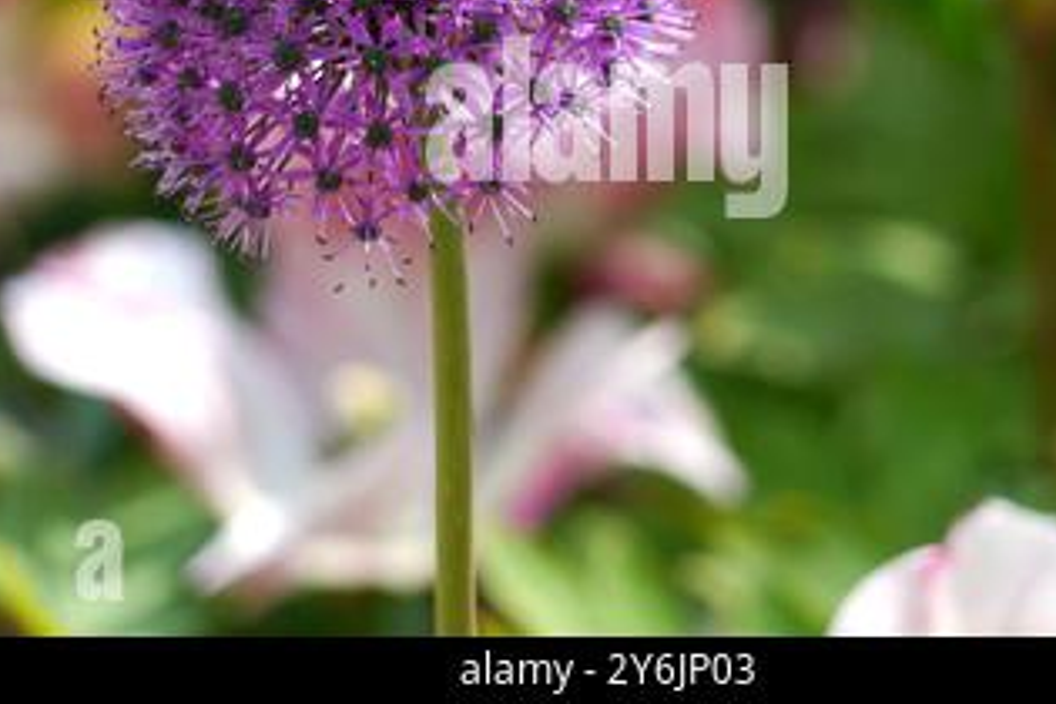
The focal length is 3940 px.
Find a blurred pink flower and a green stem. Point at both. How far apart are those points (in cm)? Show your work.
Blurred pink flower: at (350, 400), depth: about 83.8 cm
Green stem: at (454, 434), depth: about 55.5 cm
Difference across the image: about 3.5 cm
Depth difference = 83.8 - 55.5 = 28.3 cm
Distance = sqrt(difference across the image^2 + depth difference^2) = sqrt(3.5^2 + 28.3^2) = 28.5 cm
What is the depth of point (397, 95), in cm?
55.0
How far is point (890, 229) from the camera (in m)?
1.05
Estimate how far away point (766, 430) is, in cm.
89.7
